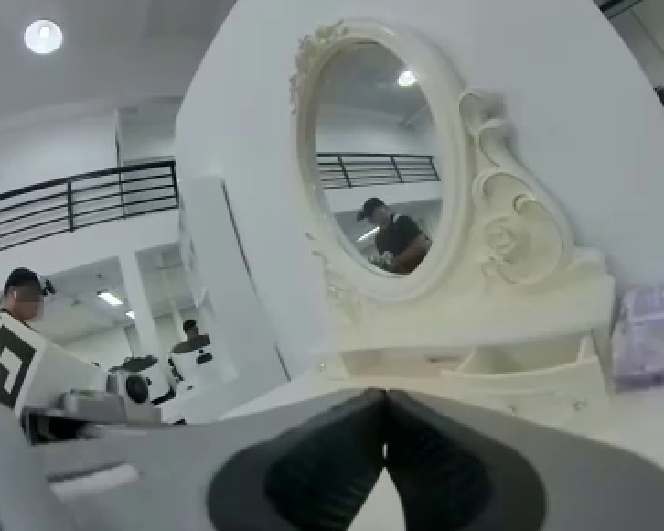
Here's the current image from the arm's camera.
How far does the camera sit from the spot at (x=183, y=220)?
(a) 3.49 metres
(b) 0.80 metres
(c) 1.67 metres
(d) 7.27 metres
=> (c) 1.67 metres
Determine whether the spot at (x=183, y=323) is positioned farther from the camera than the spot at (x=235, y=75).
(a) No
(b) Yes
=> (b) Yes
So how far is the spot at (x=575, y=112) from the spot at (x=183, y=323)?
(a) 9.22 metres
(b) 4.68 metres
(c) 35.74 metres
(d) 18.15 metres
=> (b) 4.68 metres
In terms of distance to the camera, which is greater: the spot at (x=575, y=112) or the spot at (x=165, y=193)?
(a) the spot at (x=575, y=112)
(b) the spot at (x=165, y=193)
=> (b) the spot at (x=165, y=193)
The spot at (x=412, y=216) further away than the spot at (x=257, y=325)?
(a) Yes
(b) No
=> (b) No
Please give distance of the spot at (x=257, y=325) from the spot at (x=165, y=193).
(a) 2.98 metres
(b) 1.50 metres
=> (a) 2.98 metres
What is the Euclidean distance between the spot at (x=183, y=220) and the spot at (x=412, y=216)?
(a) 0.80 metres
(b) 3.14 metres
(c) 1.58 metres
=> (c) 1.58 metres
